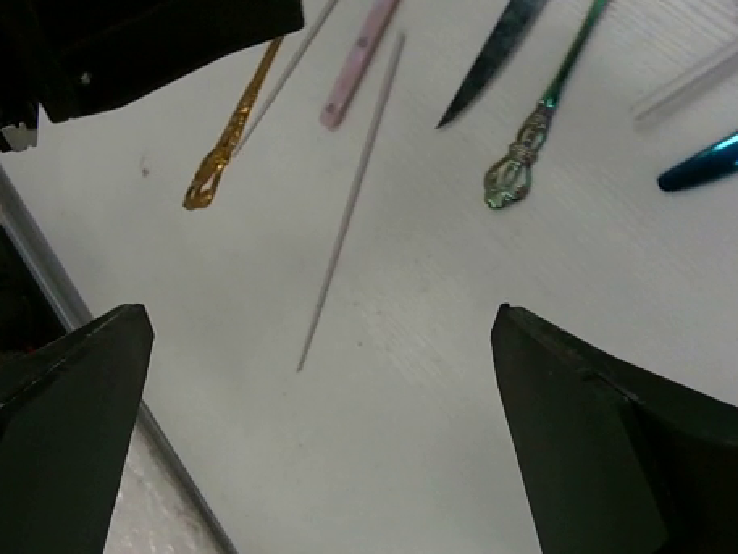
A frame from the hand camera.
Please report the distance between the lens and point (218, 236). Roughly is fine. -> 467 mm
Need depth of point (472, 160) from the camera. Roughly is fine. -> 368 mm
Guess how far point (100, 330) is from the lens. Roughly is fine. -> 120 mm
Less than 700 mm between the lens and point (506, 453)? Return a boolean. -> true
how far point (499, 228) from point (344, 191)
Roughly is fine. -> 104 mm
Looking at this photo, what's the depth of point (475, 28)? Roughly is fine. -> 360 mm
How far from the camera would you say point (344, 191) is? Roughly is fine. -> 411 mm
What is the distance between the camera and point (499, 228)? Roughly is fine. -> 364 mm
